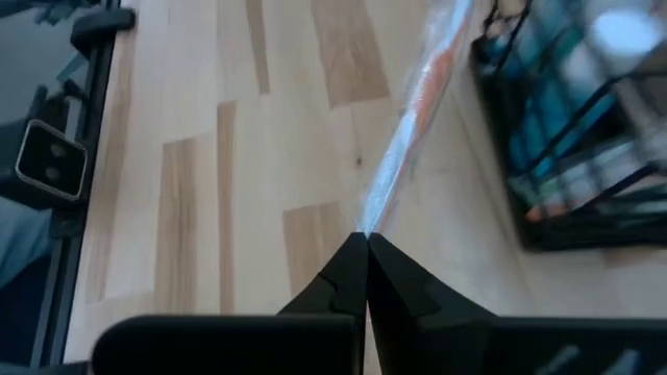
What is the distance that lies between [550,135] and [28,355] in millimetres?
327

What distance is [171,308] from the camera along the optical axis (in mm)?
206

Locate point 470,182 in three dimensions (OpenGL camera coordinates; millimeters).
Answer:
(87, 4, -216)

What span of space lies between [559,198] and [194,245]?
0.218 meters

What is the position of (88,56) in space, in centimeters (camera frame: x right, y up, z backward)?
(-23.5, 12.6, -32.0)

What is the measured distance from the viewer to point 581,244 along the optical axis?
7.37 inches

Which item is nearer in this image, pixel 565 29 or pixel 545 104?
pixel 565 29

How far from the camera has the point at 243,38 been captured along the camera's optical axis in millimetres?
294

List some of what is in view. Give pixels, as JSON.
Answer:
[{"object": "wrapped toothbrush", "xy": [372, 213]}]

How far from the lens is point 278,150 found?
243 millimetres

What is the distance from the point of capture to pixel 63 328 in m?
0.209

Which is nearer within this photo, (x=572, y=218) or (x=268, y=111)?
(x=572, y=218)

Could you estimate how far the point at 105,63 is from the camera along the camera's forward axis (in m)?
0.302

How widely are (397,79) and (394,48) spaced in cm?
3.2

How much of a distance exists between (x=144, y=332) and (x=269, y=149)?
21.6 cm

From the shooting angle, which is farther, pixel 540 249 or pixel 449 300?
pixel 540 249

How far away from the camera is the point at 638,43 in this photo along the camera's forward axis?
0.123 metres

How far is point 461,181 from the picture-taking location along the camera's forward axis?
217mm
